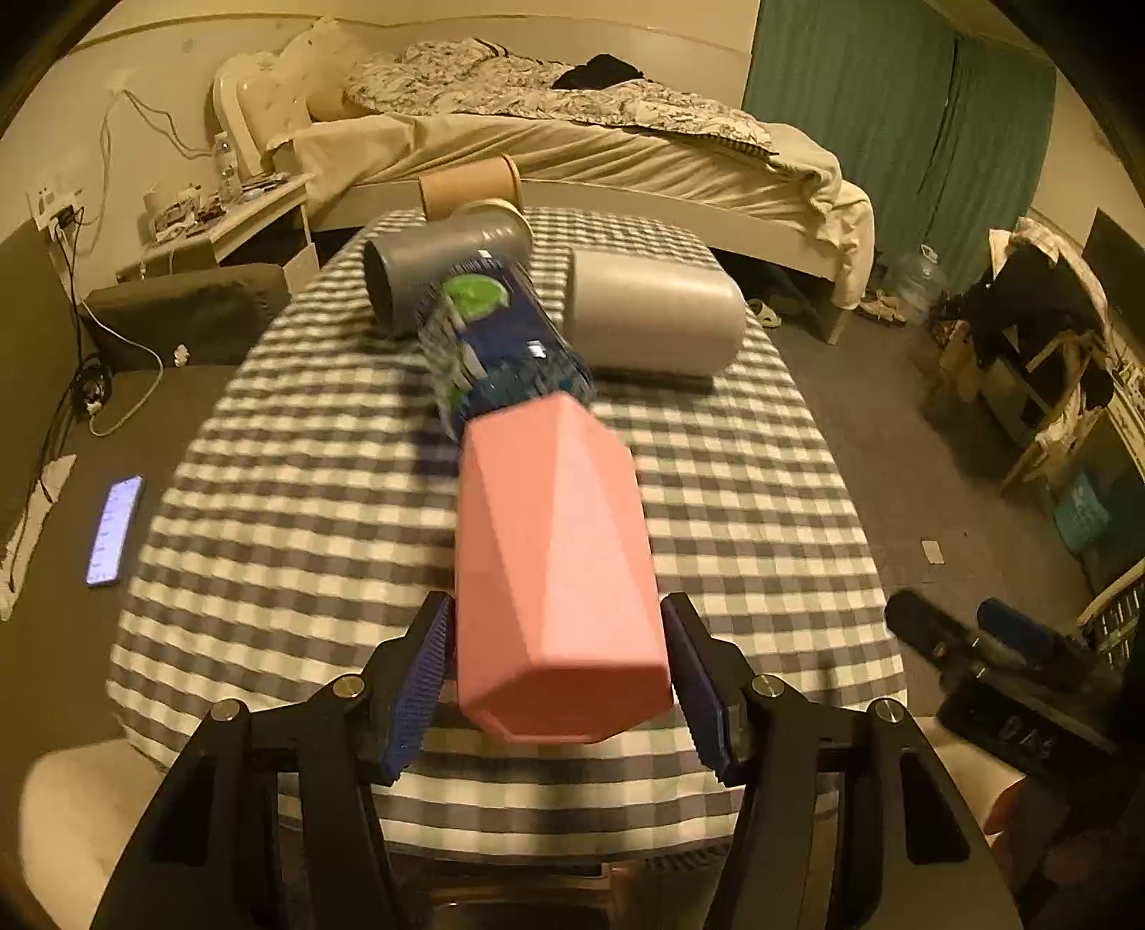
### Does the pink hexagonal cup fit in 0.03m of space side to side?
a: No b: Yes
a

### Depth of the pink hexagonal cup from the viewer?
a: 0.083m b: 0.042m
a

